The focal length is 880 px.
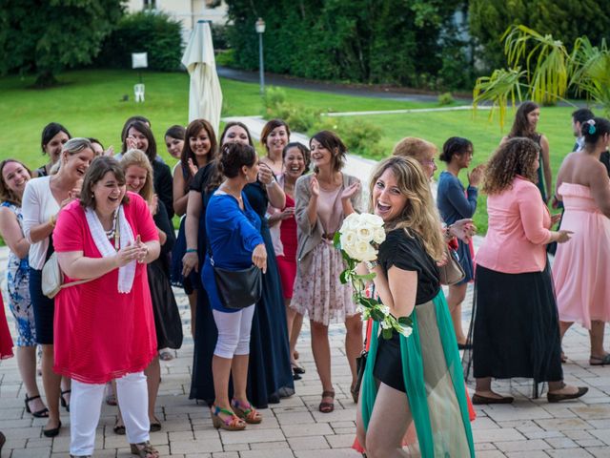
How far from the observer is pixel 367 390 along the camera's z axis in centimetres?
440

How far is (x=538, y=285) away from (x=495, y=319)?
15.5 inches

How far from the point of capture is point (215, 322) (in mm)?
5965

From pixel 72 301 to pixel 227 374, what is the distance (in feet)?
4.26

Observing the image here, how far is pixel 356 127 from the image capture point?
19.9 meters

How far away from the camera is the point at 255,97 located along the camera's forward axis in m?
31.5

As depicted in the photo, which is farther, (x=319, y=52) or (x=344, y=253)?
(x=319, y=52)

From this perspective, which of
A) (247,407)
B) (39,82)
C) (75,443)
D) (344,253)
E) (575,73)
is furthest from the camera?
(39,82)

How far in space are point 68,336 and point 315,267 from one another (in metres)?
2.02

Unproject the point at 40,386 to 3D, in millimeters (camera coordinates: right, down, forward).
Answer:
(-2081, 1241, 6941)

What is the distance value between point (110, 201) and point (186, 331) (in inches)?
145

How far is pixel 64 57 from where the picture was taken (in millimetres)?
35750

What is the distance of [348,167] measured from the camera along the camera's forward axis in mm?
16453

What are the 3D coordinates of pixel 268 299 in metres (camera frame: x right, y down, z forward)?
(-0.27, 0.51, 6.41)

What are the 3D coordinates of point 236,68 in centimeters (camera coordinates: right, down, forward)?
(-347, -817, 4488)

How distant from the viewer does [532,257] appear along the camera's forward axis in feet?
20.8

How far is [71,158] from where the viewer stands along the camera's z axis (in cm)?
574

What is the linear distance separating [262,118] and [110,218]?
65.2 feet

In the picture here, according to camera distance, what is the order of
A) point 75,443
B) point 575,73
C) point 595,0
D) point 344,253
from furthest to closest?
point 595,0
point 575,73
point 75,443
point 344,253

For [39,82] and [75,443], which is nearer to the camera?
[75,443]

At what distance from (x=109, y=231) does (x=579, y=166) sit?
3899 millimetres

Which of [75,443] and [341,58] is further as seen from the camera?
[341,58]

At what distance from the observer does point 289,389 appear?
669cm
